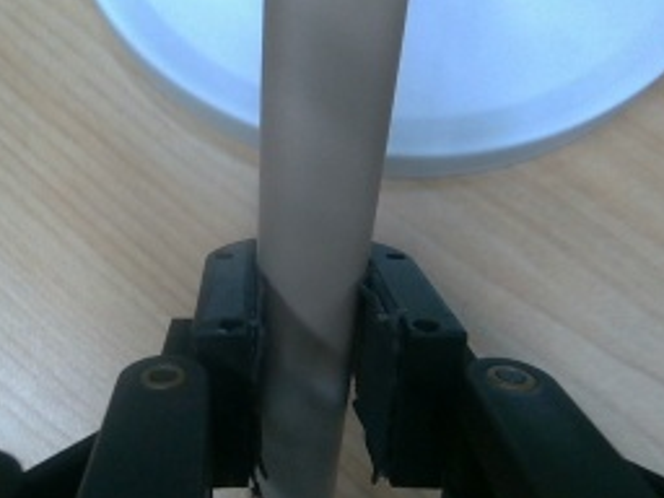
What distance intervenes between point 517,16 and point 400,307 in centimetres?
12.4

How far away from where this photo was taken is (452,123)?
0.16 m

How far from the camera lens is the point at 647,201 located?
170mm

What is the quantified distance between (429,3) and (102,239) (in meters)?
0.12

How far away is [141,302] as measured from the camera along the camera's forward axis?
14.7 cm

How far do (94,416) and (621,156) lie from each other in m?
0.16

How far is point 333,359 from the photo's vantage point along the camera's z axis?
3.57 inches

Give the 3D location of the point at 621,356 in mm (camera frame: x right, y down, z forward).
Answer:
(73, 28, 157)

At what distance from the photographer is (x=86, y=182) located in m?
0.15

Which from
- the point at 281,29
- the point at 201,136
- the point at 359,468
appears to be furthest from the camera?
the point at 201,136

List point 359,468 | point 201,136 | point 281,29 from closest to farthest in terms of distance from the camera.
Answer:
point 281,29
point 359,468
point 201,136

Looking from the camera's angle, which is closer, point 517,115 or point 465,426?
point 465,426

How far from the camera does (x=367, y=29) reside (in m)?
0.07

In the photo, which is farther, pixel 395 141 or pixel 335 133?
pixel 395 141

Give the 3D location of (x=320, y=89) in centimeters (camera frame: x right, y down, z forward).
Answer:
(-0.2, -2.0, 7.2)

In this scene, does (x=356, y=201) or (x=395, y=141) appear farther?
(x=395, y=141)

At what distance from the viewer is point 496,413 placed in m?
0.07

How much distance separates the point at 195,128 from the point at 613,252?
0.397 ft

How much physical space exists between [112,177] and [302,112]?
10.2 cm

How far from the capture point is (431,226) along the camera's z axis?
162 mm

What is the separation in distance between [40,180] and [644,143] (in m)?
0.17

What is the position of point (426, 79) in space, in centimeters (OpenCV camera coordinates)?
(2.5, -4.7, 16.3)

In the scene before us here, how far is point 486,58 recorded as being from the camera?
0.17 meters
